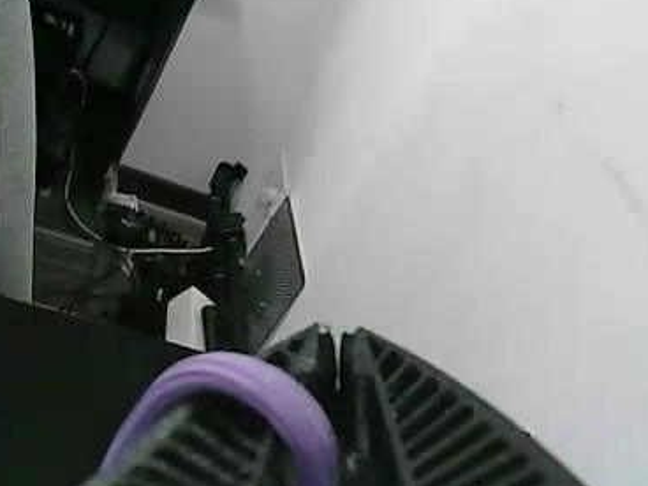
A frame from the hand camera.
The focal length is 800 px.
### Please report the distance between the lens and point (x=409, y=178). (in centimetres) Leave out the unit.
117.9

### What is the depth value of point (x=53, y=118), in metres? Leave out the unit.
1.973

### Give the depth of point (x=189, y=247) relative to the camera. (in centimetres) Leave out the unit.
189.0

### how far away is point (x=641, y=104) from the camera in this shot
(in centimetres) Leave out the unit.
77.4

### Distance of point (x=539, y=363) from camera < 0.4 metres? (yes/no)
no

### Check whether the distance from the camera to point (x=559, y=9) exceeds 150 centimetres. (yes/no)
no

